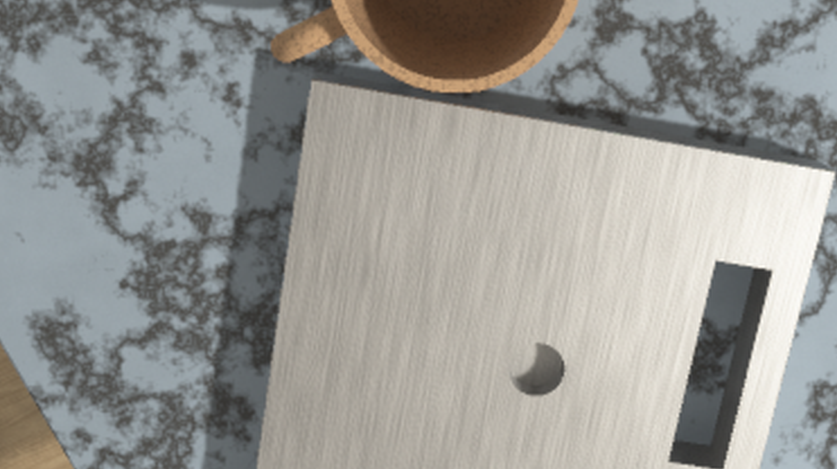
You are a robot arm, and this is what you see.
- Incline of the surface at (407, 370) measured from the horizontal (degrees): 0
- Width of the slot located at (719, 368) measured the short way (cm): 2.3
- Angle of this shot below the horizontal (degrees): 76
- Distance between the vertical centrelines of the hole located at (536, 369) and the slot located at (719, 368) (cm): 7.3
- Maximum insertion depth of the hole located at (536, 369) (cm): 1.2
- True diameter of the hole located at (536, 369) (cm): 2.2
